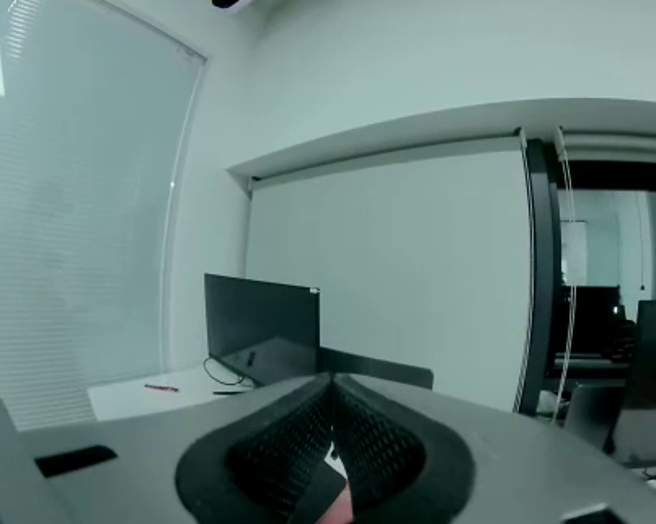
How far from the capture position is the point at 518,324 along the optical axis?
0.668m

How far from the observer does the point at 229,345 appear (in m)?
0.909

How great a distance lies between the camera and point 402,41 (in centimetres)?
76.8

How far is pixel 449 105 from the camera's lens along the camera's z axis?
0.670m

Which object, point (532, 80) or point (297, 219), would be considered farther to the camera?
point (297, 219)

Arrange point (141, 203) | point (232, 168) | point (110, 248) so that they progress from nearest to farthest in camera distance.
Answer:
point (110, 248) < point (141, 203) < point (232, 168)

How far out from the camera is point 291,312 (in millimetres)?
677

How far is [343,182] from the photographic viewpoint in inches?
40.88

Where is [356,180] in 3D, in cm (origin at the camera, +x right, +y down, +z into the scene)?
(12.1, -34.6, 100.5)

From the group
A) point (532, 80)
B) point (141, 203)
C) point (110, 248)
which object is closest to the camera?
point (532, 80)

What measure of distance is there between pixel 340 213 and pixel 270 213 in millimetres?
426

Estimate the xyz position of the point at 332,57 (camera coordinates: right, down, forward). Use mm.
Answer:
(19, -954, 944)

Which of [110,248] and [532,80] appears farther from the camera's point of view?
[110,248]

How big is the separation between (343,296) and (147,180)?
103.1 centimetres

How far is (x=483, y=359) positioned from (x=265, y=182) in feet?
4.273

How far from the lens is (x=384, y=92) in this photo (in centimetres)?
79.7

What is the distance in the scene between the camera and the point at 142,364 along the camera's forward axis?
3.098ft

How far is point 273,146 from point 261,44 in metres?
0.943

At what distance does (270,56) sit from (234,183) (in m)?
0.831

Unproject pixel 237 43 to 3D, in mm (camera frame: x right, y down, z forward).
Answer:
(-590, -1407, 1204)

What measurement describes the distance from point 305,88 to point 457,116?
0.705 meters

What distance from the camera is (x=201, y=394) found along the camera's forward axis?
870 millimetres

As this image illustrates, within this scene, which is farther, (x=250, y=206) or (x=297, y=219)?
(x=250, y=206)
